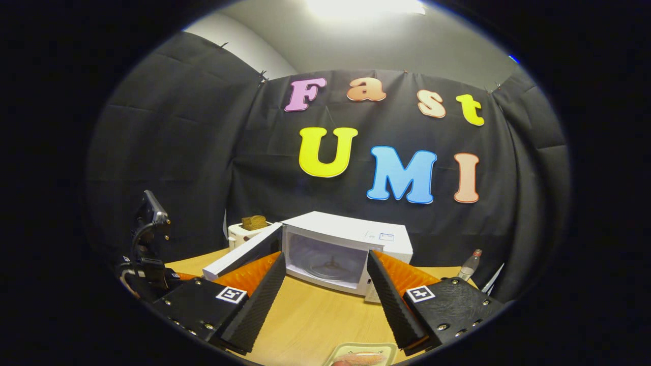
Quick one: depth of the surface at (459, 192)?
=> About 25.4 inches from the camera.
Give the 3D distance separating the surface at (199, 173) and the surface at (458, 196).
=> Roughly 66.5 inches.
At what distance from the camera does the surface at (375, 211) appear?
=> The surface at (375, 211) sits about 31.5 inches away.
